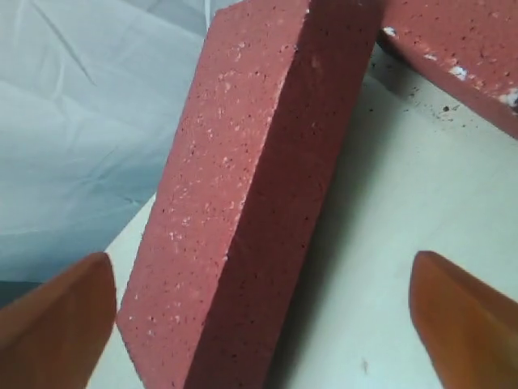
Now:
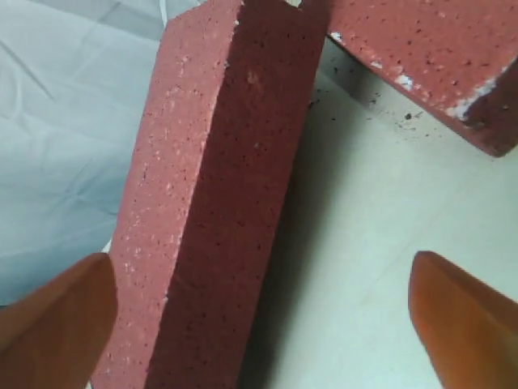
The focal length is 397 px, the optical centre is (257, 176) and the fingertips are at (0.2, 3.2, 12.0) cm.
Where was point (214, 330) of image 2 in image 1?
[263, 291]
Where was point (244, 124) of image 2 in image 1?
[305, 104]
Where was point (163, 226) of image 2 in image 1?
[219, 195]
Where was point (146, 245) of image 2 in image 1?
[198, 213]
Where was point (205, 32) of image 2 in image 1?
[268, 19]
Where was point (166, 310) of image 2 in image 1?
[225, 268]
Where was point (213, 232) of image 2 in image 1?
[270, 200]
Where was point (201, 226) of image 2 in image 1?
[261, 194]
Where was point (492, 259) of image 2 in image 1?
out of view
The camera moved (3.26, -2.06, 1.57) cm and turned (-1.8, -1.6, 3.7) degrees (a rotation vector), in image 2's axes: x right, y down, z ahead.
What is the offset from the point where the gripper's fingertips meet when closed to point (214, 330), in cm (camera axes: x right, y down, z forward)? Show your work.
Match in image 1: (263, 291)
Lens distortion: small
Corrected for the turn = (263, 291) rotated by (1.8, 1.6, -3.7) degrees = (281, 277)
Shift in x = 281 - 214 = 67 px
Pixels from centre = 281 - 257 = 24 px
Depth = (focal length * move right - pixels from centre * move ahead) / shift = (397 * 3.26 - 24 * 1.57) / 67 = (1294.22 - 37.68) / 67 = 1256.54 / 67 = 18.8 cm
Right of the camera = (x - centre x) * depth / focal length = (214 - 257) * 18.8 / 397 = -2.0 cm
Down from the camera = (y - centre y) * depth / focal length = (330 - 176) * 18.8 / 397 = 7.3 cm
Offset = (right, down, depth) - fingertips = (-2.0, 7.3, 18.8) - (0.2, 3.2, 12.0) = (-2.2, 4.1, 6.8) cm
Would closing now pinch that exact spot? no
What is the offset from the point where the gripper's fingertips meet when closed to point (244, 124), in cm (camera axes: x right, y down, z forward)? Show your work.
Match in image 1: (305, 104)
Lens distortion: small
Corrected for the turn = (305, 104) rotated by (1.8, 1.6, -3.7) degrees = (311, 87)
Shift in x = 311 - 244 = 67 px
Pixels from centre = 311 - 257 = 54 px
Depth = (focal length * move right - pixels from centre * move ahead) / shift = (397 * 3.26 - 54 * 1.57) / 67 = (1294.22 - 84.78) / 67 = 1209.44 / 67 = 18.1 cm
Right of the camera = (x - centre x) * depth / focal length = (244 - 257) * 18.1 / 397 = -0.6 cm
Down from the camera = (y - centre y) * depth / focal length = (124 - 176) * 18.1 / 397 = -2.4 cm
Offset = (right, down, depth) - fingertips = (-0.6, -2.4, 18.1) - (0.2, 3.2, 12.0) = (-0.8, -5.6, 6.1) cm
Would closing now pinch that exact spot? no
